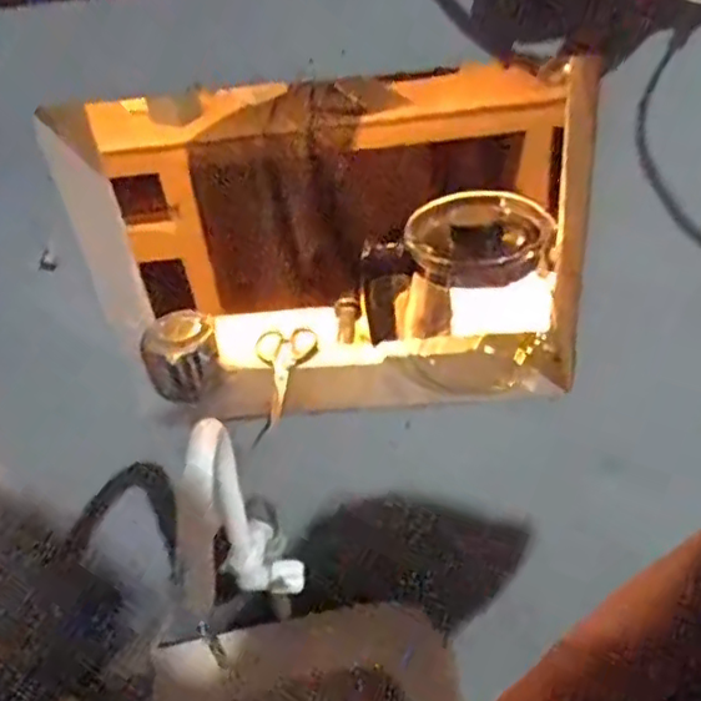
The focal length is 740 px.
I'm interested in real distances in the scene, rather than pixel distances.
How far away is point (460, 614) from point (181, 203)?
1422 millimetres

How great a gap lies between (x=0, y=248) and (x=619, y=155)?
19.17 inches

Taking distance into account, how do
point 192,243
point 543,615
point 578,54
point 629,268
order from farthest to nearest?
point 192,243, point 543,615, point 629,268, point 578,54

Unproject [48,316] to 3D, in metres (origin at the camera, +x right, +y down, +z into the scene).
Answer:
(-0.253, -0.029, 0.621)

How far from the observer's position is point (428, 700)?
0.884 metres

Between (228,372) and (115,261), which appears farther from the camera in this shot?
(228,372)

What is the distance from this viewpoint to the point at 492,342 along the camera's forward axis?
30.40 inches

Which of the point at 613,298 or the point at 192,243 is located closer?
the point at 613,298

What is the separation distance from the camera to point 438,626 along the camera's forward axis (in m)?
0.869

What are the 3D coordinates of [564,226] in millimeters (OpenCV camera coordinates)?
(181, -105, 627)

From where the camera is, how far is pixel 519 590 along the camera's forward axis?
83.7 centimetres

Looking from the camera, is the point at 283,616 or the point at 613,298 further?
the point at 283,616

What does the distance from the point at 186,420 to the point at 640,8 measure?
0.509m

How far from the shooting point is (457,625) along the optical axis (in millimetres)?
864

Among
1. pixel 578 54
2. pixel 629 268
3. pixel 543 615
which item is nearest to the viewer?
pixel 578 54

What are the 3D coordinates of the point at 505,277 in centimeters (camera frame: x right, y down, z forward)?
(12.8, -6.0, 61.1)

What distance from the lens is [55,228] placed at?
1.913 feet

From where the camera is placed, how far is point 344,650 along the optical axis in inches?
34.28

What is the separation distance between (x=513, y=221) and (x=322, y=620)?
1.685 feet

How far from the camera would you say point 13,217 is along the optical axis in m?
0.568

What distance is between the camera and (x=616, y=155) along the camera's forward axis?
1.902 ft

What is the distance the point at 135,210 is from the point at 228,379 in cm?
142.9

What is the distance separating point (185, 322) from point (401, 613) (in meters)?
0.428
